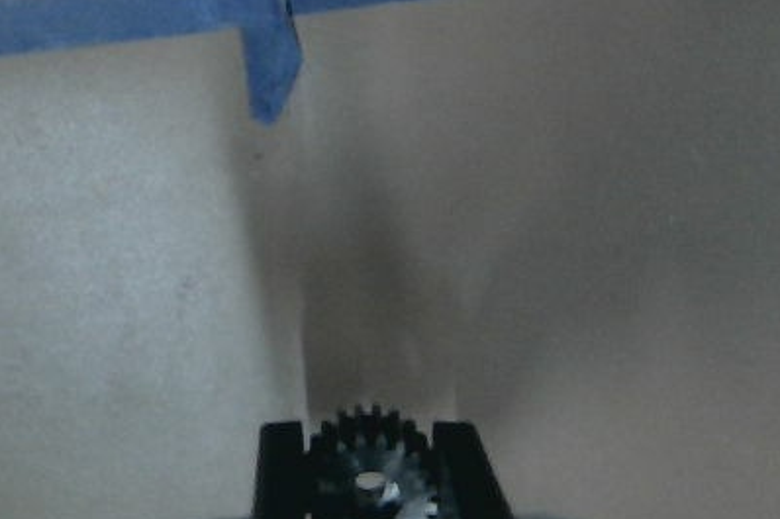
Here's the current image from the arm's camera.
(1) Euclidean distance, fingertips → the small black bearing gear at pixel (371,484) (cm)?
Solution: roughly 1.8cm
